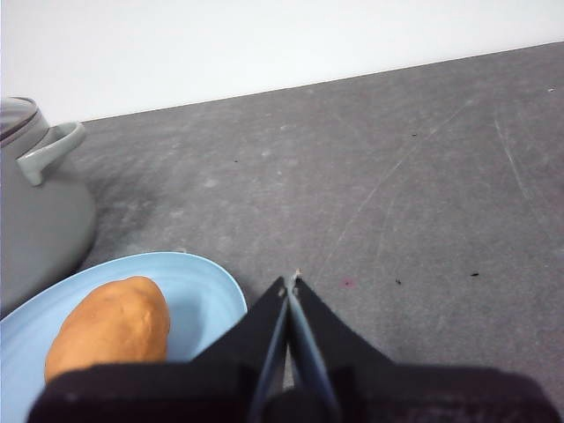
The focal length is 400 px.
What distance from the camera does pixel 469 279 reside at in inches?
10.86

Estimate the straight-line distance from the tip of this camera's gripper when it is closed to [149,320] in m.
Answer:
0.138

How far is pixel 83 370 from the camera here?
5.6cm

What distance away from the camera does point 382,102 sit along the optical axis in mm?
581

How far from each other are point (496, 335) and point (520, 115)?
32.3 cm

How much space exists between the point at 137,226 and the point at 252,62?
16.22 inches

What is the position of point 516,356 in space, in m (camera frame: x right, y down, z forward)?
(0.128, 0.082, 0.225)

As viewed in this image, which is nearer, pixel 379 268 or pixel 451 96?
pixel 379 268

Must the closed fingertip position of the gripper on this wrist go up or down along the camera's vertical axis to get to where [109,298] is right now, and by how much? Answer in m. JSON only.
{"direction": "down", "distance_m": 0.027}

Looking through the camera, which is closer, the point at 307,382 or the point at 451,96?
the point at 307,382

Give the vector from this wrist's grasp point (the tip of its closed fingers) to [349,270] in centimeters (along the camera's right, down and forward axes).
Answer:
(4.7, 2.0, 17.3)

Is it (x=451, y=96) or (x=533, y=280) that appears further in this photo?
(x=451, y=96)

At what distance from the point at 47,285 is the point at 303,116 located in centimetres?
40.4

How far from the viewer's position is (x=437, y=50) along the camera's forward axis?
0.680m

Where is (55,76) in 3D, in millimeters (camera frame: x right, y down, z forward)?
(-433, -249, 739)

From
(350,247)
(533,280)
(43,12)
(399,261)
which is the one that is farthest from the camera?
(43,12)

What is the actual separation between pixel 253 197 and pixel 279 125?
0.195 metres

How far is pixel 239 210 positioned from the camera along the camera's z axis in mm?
412

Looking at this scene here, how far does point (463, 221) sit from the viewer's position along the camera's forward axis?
327 mm

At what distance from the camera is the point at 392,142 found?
471mm

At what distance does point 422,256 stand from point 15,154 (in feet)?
1.040

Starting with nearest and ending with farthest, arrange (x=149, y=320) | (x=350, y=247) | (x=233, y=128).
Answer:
(x=149, y=320)
(x=350, y=247)
(x=233, y=128)

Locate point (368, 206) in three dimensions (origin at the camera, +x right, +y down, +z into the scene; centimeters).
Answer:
(7.5, -0.3, 37.1)

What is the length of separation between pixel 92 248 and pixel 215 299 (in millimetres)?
178

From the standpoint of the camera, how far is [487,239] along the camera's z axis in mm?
304

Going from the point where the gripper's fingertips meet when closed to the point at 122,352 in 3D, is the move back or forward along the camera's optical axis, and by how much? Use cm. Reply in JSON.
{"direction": "forward", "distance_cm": 8.4}

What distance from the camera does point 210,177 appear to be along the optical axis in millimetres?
487
